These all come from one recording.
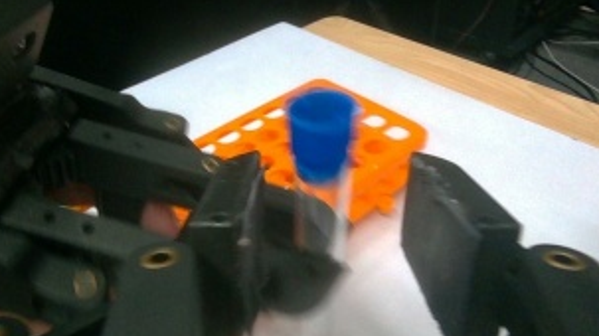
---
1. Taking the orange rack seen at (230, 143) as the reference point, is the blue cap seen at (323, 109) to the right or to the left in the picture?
right
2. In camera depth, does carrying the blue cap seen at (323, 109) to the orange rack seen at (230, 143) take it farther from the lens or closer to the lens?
farther
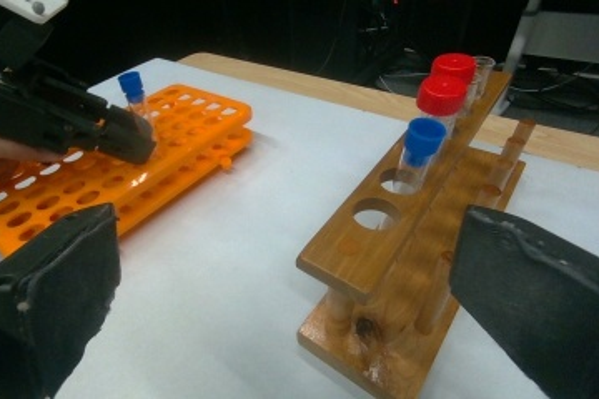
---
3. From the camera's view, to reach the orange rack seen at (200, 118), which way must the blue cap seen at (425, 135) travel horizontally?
left
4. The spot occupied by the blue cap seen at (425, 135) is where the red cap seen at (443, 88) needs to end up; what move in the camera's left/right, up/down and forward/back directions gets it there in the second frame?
left by 0.5 inches, down by 0.9 inches, back by 0.4 inches
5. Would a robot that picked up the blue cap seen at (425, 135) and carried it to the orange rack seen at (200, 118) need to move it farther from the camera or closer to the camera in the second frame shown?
farther
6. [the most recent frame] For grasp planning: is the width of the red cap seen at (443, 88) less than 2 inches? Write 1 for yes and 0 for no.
1
